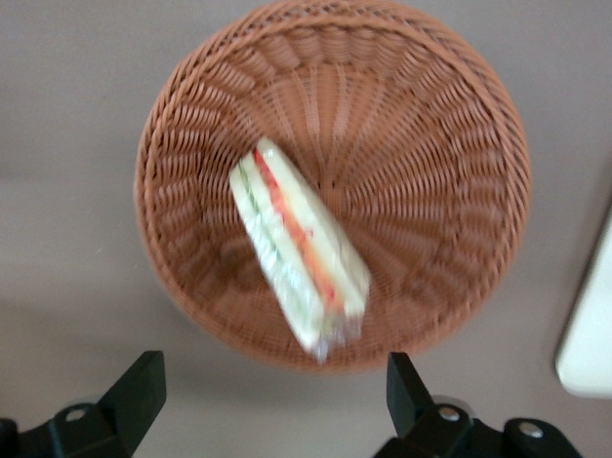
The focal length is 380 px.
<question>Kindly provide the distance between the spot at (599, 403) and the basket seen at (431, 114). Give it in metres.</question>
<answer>0.377</answer>
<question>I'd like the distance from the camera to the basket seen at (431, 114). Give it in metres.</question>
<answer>0.293</answer>
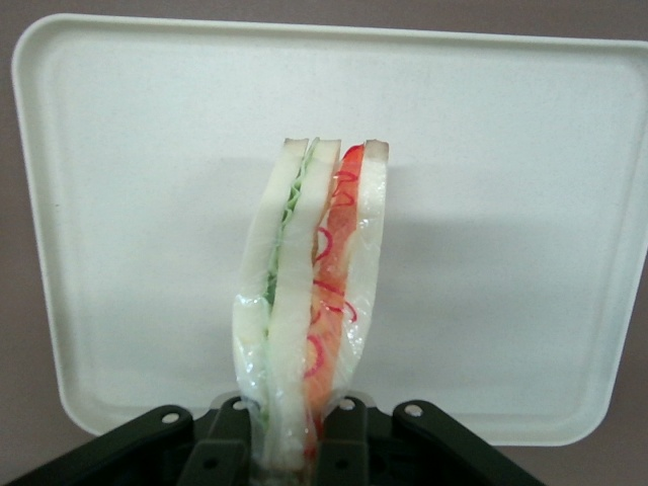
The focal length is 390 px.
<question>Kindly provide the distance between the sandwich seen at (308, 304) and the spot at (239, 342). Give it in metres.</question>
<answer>0.023</answer>
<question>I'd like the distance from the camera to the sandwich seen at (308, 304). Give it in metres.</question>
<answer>0.113</answer>
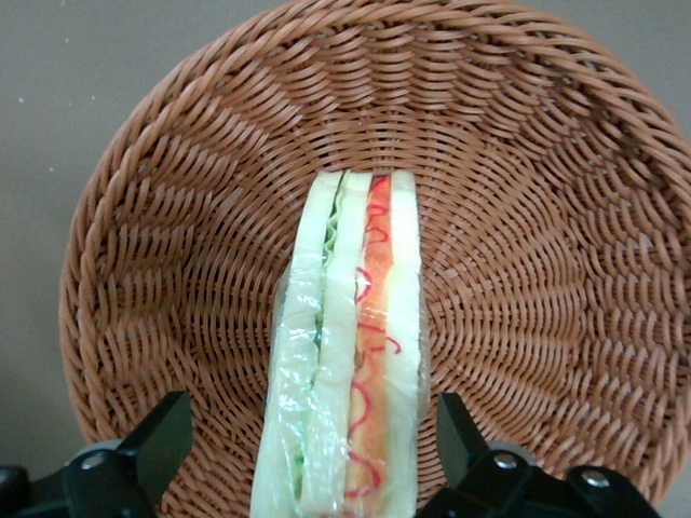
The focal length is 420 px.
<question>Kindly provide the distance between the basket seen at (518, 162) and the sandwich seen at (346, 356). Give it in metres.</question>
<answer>0.141</answer>
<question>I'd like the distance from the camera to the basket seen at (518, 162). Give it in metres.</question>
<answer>0.214</answer>
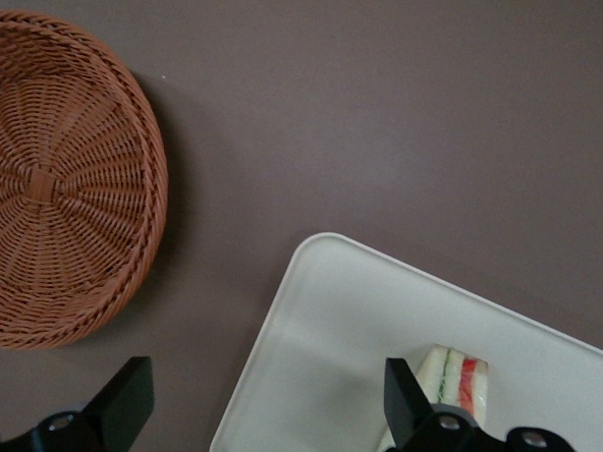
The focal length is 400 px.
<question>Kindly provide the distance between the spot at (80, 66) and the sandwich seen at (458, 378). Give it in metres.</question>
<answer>0.422</answer>
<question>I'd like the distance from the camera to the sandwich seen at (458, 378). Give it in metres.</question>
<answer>0.314</answer>
